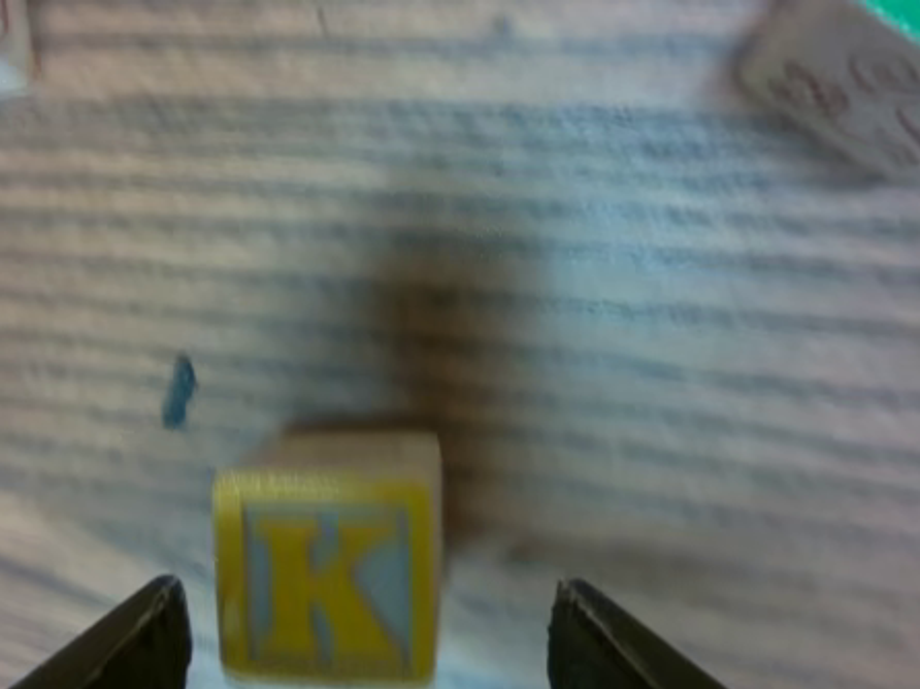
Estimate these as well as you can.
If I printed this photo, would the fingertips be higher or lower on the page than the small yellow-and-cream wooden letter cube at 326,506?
lower
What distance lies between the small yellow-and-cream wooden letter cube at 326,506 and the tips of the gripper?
1.9 cm
